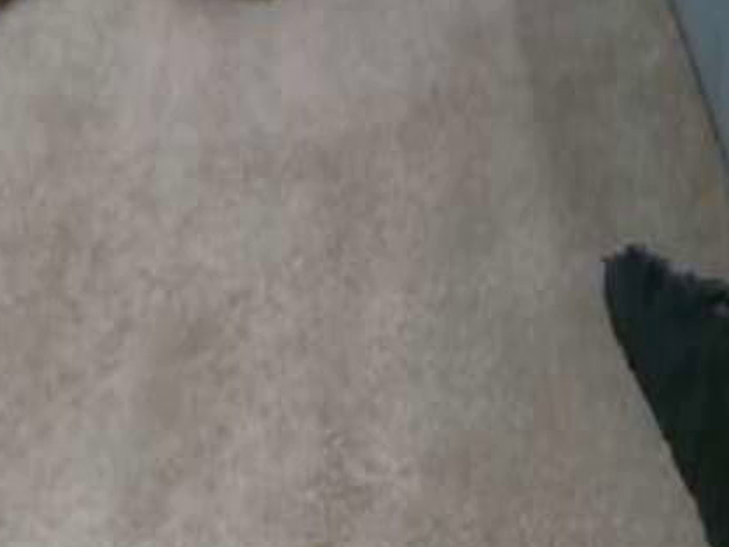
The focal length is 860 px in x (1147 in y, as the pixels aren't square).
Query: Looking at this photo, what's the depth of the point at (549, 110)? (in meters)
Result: 0.625 meters.
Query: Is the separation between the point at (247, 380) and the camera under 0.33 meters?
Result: No.
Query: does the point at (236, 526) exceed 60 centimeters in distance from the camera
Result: No.
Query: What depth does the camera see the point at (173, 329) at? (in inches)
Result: 19.4 inches.
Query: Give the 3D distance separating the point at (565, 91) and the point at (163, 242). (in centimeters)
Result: 29.8 centimeters.
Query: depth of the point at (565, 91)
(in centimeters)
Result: 63.9 centimeters.
